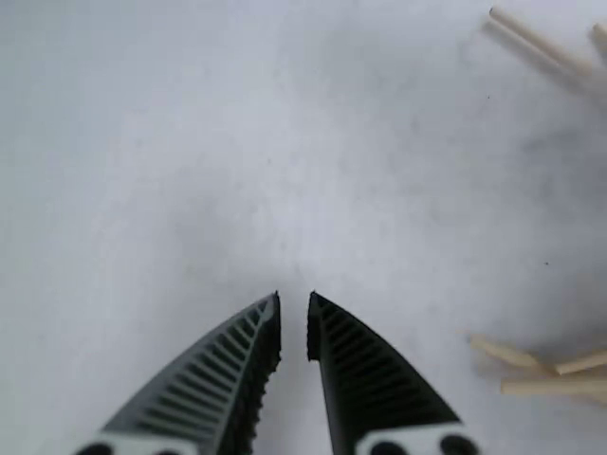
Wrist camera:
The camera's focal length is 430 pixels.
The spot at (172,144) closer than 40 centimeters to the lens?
Yes
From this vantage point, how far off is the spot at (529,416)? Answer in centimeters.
14.4 centimeters
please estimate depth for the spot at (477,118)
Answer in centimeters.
18.5 centimeters
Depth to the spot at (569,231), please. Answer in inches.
6.2 inches
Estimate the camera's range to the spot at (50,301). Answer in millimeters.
232 millimeters
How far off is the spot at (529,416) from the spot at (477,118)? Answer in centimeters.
11.7 centimeters
